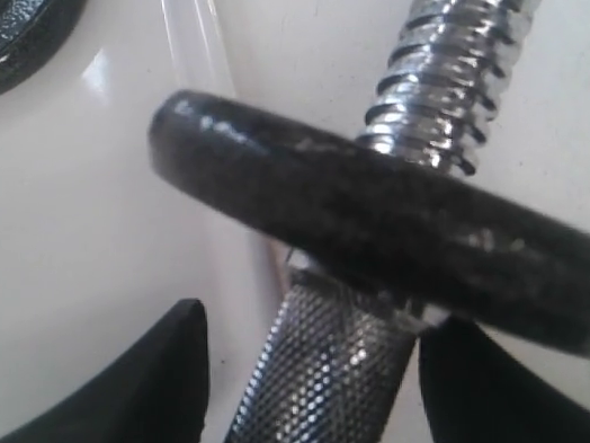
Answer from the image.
the point at x=77, y=311 camera depth:
172 millimeters
the point at x=154, y=81 distance from lens:
182 millimeters
the point at x=134, y=295 range from camera:
169 millimeters
